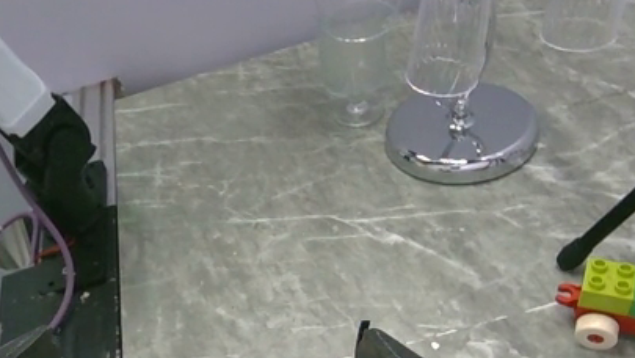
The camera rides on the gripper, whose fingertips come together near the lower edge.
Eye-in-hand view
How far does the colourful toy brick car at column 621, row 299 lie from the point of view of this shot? 0.416 m
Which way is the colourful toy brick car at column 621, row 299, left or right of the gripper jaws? right
